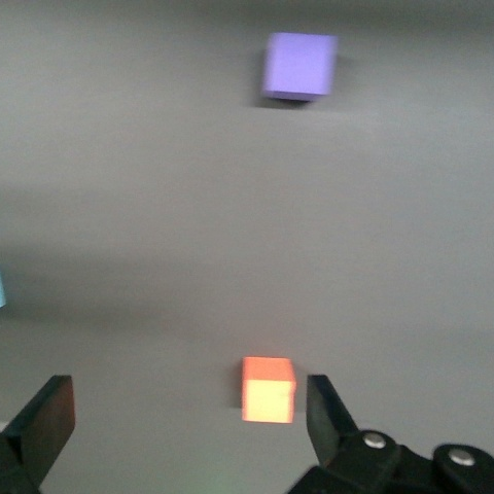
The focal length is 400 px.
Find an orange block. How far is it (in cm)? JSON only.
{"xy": [269, 376], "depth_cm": 52.6}
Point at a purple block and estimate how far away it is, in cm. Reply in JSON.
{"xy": [301, 61], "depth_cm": 43.4}
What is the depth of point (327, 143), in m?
0.501
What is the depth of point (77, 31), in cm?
48.9
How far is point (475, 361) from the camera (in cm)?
55.3
